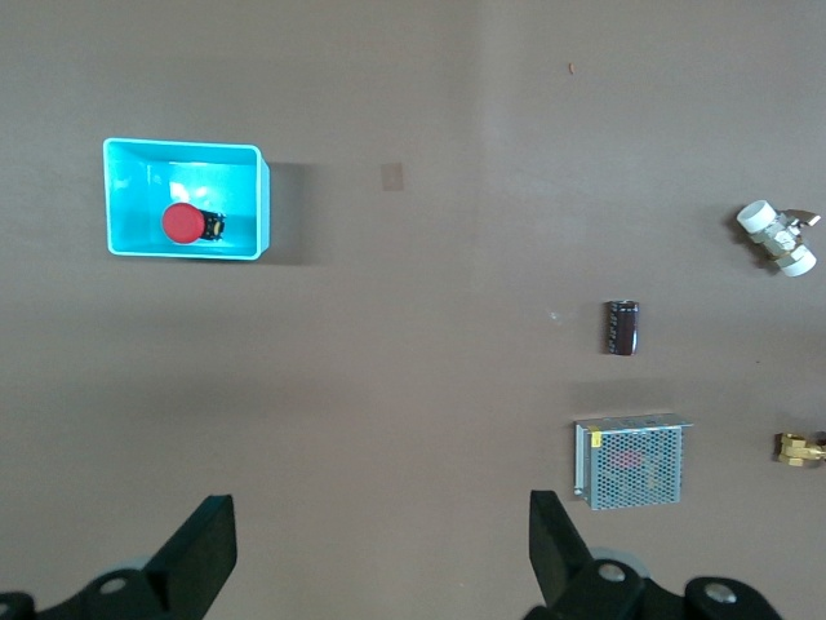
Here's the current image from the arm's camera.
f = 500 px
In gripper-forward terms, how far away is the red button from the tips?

32.0 cm

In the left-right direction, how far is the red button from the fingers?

left by 21.1 cm

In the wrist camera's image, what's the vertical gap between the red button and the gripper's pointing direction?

up by 12.3 cm

